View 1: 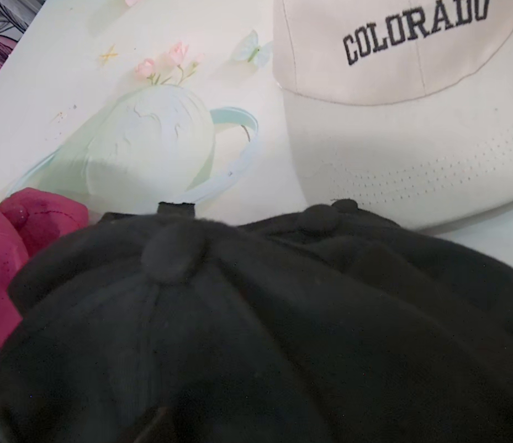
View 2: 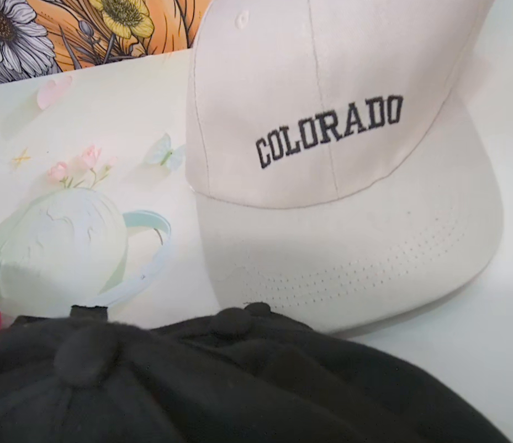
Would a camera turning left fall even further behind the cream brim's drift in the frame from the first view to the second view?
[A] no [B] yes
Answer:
A
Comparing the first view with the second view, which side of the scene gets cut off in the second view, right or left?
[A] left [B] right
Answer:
A
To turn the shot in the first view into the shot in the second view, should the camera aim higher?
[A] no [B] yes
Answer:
B
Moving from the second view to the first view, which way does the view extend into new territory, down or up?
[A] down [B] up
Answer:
A
